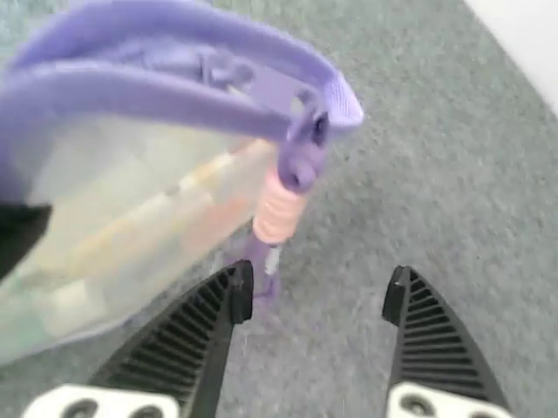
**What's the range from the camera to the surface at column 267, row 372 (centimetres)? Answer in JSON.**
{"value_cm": 29.5}

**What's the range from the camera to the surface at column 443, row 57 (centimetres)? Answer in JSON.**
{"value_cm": 37.2}

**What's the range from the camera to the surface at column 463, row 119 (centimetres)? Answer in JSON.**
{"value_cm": 36.3}

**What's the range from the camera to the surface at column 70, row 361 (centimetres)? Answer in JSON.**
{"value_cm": 27.6}

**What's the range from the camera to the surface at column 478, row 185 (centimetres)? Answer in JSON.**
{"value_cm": 35.2}

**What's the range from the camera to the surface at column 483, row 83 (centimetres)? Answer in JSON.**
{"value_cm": 37.4}

